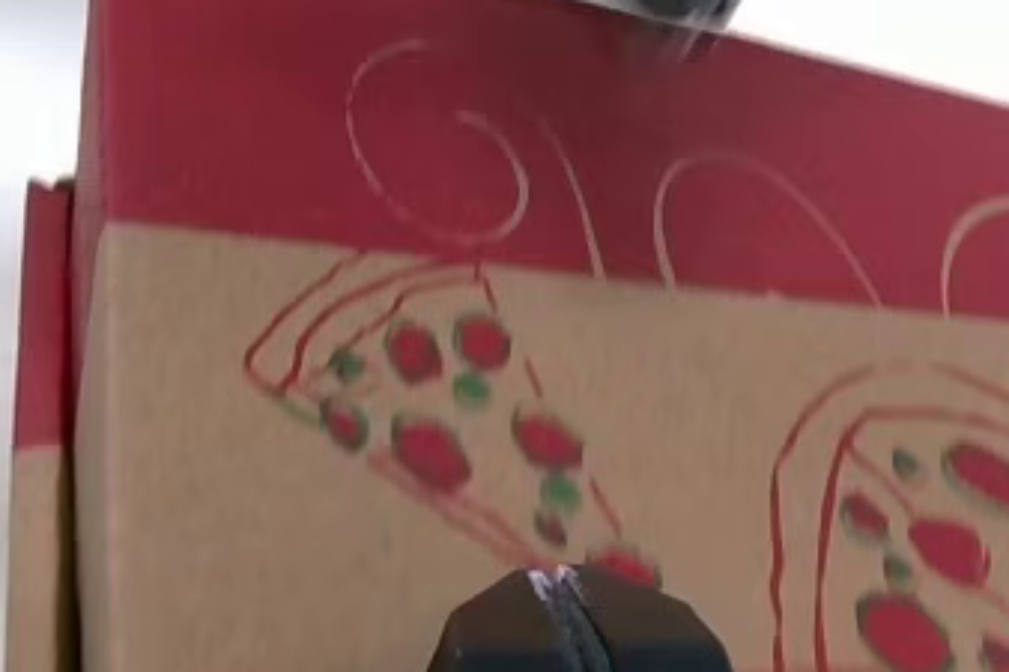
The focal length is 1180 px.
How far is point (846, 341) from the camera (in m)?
0.14
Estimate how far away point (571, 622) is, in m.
0.08
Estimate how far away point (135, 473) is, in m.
0.10
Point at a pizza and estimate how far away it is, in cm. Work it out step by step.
Position in the image: (392, 356)
Edge pixels: (315, 282), (659, 569)
Size in the image = sqrt((659 - 315)^2 + (569 - 282)^2) = 448 px
Actual size ≈ 4.4 cm
Depth = focal length * actual size / size in the image = 1180 * 4.4 / 448 = 11.6 cm
